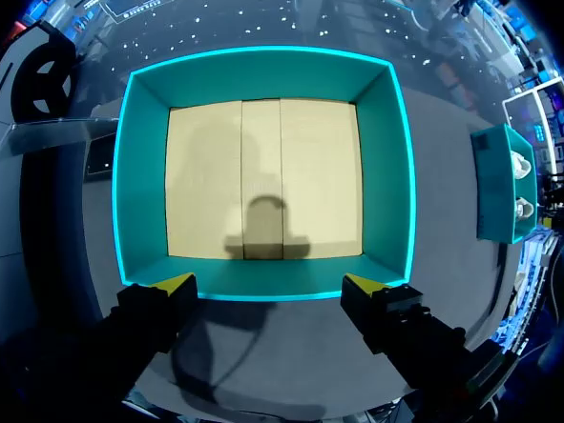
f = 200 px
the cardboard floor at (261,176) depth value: 13 in.
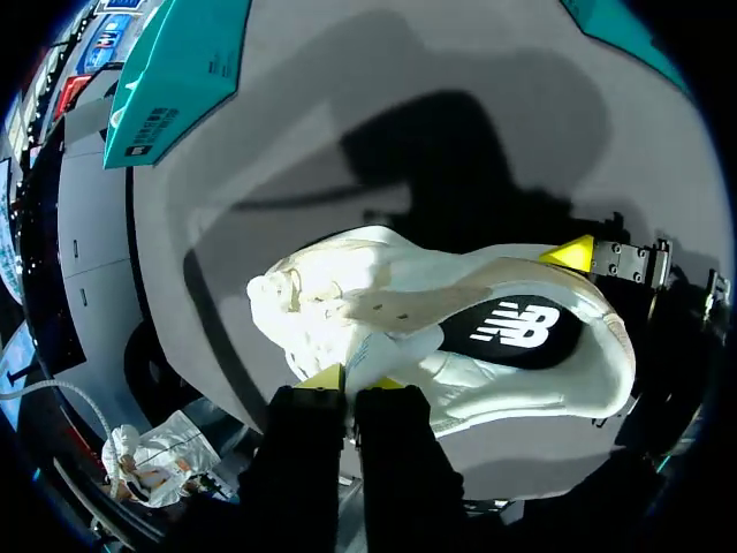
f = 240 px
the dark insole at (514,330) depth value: 5 in.
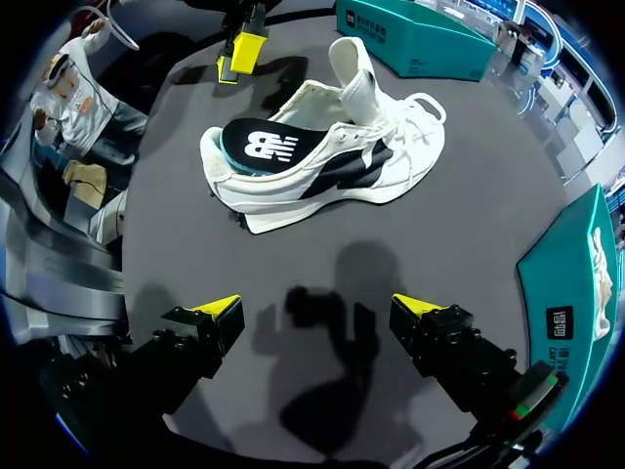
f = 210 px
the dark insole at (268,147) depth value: 7 in.
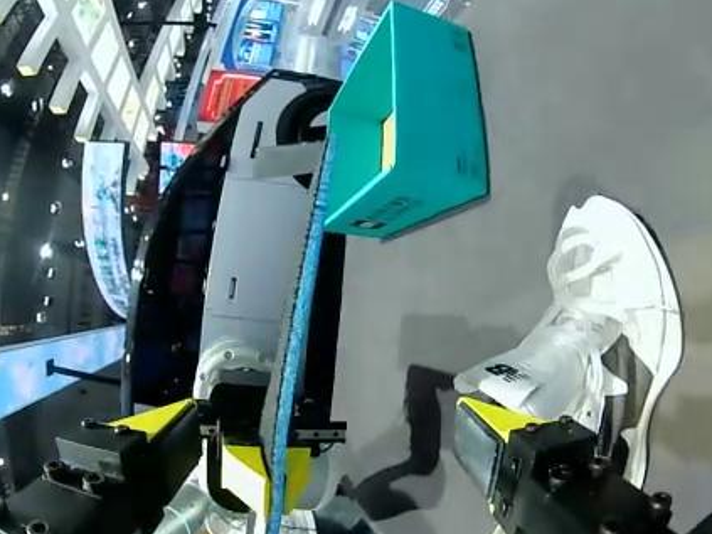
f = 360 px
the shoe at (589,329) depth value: 7 in.
